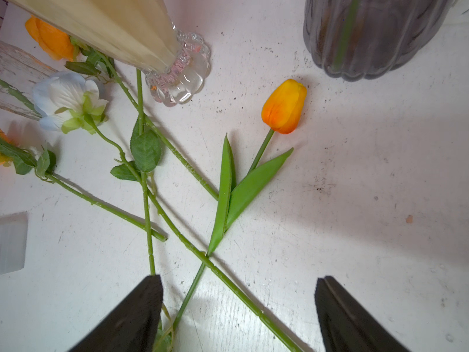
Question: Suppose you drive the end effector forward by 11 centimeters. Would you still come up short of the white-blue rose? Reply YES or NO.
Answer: YES.

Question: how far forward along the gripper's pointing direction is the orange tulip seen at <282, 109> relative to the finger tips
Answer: 11.8 centimeters.

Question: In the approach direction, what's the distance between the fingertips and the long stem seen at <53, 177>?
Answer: 20.9 centimeters.

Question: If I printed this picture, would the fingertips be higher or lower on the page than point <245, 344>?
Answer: Higher.

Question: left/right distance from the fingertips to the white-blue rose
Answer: Left: 22.6 centimeters.

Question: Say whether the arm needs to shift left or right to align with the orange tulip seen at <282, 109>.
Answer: Right.

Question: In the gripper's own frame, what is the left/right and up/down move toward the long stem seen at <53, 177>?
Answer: Left: 29.8 centimeters, then down: 5.3 centimeters.

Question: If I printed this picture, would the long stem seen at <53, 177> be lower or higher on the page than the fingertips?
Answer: Higher.

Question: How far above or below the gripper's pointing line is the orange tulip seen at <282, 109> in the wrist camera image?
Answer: Up: 5.9 centimeters.

